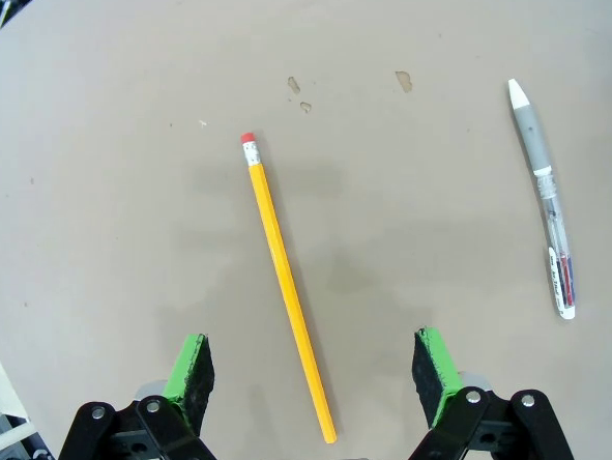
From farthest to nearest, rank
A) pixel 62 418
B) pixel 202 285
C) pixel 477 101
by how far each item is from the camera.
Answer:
pixel 62 418 → pixel 202 285 → pixel 477 101

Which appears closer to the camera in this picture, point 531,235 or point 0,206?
point 531,235

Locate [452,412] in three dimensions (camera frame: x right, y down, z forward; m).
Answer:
(0.039, 0.048, 0.086)

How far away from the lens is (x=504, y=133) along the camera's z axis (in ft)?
0.593

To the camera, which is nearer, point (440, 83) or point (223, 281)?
point (440, 83)

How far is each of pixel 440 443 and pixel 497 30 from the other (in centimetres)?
20.7

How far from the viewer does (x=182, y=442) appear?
0.254 feet

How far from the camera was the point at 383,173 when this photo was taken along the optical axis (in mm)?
190

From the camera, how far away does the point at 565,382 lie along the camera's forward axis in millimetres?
191

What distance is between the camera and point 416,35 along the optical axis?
17.9 centimetres

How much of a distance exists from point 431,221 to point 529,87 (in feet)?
0.324

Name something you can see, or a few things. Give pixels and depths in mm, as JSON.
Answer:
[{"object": "orange pencil", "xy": [279, 264], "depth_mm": 195}]

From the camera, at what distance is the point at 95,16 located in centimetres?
19.3

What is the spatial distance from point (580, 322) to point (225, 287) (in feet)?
0.724

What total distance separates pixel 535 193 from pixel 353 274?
0.113m

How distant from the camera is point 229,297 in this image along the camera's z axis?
0.205 metres

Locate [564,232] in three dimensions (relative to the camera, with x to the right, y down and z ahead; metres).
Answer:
(0.147, 0.001, 0.178)

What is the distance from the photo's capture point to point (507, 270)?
0.189 meters
